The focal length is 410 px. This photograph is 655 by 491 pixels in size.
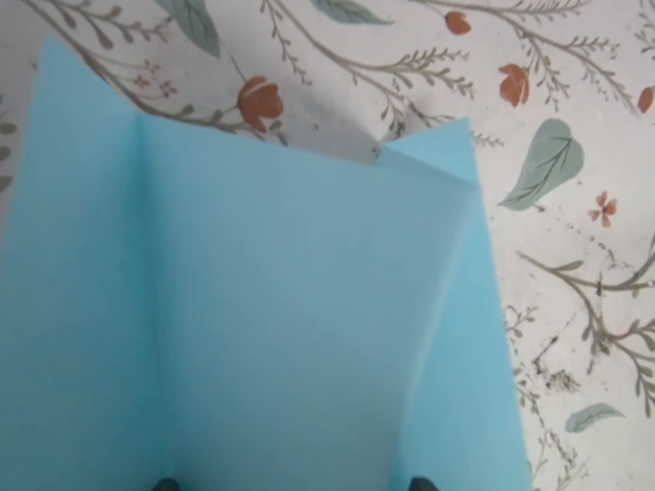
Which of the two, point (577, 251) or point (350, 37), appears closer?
point (350, 37)

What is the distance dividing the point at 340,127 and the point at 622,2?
105mm

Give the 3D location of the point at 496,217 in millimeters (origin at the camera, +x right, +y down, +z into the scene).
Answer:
(50, -7, 127)

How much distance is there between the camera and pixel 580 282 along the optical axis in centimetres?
13.8

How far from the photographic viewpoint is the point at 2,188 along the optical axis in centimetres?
8.4

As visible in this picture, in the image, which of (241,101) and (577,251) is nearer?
(241,101)

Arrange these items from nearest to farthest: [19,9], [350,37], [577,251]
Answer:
[19,9] → [350,37] → [577,251]

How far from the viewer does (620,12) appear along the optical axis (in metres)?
0.142

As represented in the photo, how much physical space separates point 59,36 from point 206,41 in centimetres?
3.2

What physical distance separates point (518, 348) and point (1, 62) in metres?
0.153

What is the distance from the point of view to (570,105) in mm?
136

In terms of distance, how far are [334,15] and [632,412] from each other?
0.509 ft

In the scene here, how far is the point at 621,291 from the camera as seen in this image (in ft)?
0.472

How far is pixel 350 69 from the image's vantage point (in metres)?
0.111

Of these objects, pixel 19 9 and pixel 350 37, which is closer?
pixel 19 9

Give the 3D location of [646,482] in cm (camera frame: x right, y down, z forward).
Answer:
(11.1, 7.8, 14.9)

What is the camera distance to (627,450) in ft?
0.476

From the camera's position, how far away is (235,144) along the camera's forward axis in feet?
0.300

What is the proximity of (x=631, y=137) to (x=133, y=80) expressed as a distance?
0.504ft

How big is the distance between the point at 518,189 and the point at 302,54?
2.94 inches

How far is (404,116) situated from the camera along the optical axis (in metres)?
0.117

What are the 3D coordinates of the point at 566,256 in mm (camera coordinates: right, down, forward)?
(75, 4, 136)

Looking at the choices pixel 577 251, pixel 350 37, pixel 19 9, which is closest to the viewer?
pixel 19 9
